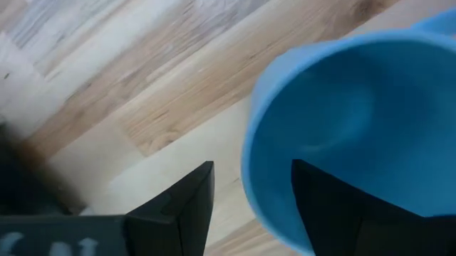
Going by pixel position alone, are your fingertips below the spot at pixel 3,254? No.
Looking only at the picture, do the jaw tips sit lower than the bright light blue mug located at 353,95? Yes.
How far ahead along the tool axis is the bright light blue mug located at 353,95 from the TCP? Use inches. About 2 inches.
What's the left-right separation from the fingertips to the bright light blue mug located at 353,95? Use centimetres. Right 7 centimetres.
